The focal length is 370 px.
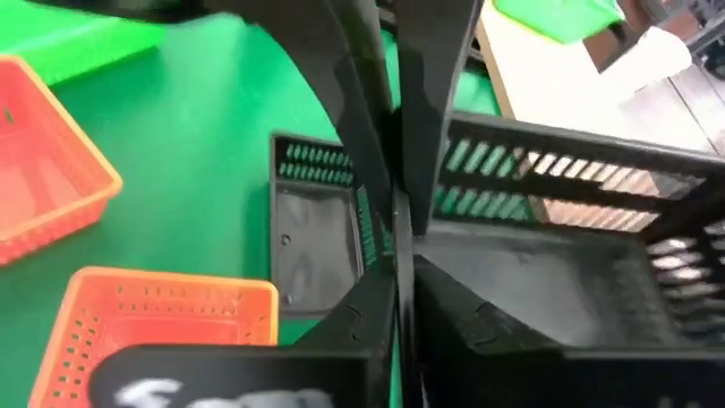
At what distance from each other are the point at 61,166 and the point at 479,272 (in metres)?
0.288

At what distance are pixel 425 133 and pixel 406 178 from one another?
1.3 centimetres

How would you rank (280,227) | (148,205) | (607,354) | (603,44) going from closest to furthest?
(607,354) < (148,205) < (280,227) < (603,44)

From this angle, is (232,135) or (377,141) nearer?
(377,141)

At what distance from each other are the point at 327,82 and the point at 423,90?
0.020m

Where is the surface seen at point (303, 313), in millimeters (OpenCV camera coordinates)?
(-49, 83, 290)

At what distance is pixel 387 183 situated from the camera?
0.297 feet

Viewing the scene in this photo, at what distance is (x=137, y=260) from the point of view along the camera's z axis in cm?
25.8

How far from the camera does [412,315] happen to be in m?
0.087

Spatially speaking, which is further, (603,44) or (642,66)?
(603,44)

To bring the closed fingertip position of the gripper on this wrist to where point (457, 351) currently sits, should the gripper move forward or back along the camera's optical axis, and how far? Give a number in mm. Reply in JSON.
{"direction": "back", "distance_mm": 44}

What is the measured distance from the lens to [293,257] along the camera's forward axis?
1.023 ft

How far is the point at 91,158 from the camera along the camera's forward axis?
0.743 ft

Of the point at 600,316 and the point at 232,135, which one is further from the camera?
the point at 232,135

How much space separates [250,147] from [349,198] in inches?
4.16

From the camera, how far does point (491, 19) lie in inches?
14.91

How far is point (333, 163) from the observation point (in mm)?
344

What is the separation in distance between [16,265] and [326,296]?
0.206 meters

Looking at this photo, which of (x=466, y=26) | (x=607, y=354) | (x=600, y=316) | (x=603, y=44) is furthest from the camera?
(x=603, y=44)

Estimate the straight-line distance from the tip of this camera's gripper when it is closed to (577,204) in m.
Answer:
0.131

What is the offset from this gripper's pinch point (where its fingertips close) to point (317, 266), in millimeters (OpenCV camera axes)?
(-51, 32, 209)

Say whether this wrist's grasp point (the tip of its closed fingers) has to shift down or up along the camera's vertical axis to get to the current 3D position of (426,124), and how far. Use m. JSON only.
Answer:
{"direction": "up", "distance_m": 0.036}

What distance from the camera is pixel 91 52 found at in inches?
11.38

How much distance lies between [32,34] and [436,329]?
1.308ft

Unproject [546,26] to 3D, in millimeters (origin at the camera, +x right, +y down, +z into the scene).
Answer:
(206, -206, 414)

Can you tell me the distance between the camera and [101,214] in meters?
0.252

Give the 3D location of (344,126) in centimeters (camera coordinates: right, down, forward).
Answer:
(-0.4, -1.8, 8.2)
